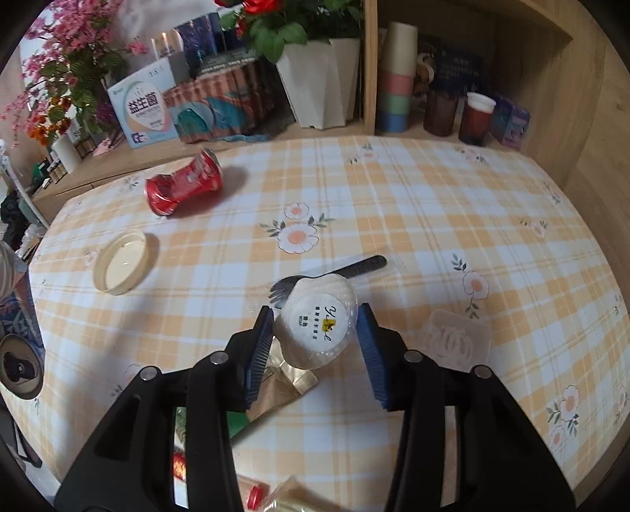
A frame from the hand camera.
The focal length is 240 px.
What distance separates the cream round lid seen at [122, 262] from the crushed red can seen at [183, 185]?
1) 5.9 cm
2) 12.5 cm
2) 12.5 cm
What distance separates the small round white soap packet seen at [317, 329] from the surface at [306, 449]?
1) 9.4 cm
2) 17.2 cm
1) 9.4 cm
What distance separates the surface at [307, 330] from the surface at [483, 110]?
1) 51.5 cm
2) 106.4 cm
1) 51.5 cm
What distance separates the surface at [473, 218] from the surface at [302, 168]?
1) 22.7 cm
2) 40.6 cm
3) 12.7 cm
1) 22.7 cm
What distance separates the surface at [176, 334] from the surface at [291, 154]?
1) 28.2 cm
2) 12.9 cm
1) 28.2 cm
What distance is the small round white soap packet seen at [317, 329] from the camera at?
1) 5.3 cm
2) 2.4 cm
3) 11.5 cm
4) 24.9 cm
3) 11.5 cm
